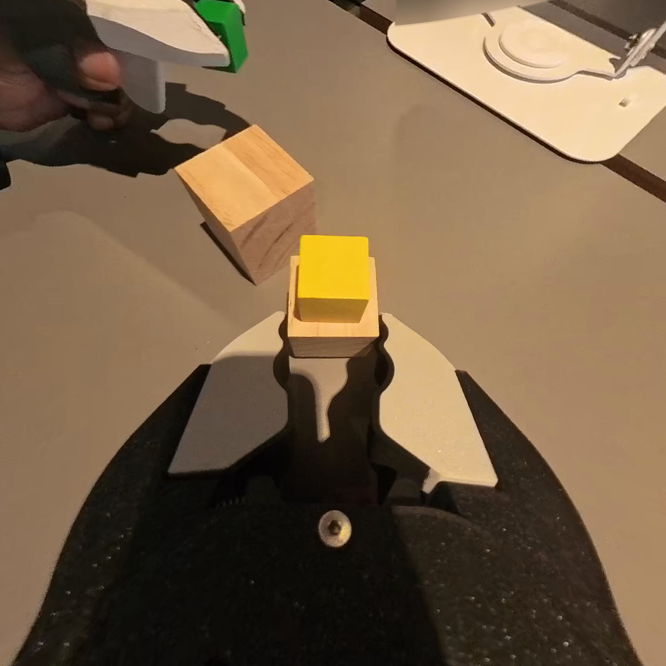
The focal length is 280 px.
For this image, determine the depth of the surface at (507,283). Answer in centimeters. It's roughly 17.8 cm from the lens.
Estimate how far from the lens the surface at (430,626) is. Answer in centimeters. About 3.9 cm.
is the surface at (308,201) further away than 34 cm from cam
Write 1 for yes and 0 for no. 0
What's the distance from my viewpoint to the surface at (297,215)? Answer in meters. Its depth is about 0.151 m.
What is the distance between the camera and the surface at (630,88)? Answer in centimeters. That's 23.6 cm.
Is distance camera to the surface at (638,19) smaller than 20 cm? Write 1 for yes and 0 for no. 0
